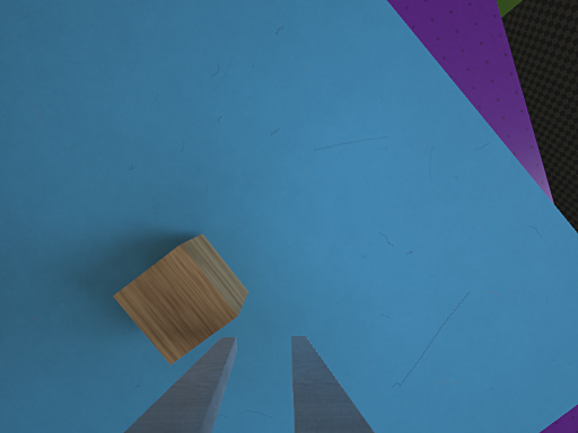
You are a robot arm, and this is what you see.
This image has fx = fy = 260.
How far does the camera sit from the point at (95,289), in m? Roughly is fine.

0.14

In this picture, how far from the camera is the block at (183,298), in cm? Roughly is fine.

11

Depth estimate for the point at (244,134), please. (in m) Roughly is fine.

0.13

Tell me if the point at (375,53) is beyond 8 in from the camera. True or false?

false

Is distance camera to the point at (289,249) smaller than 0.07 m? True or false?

false

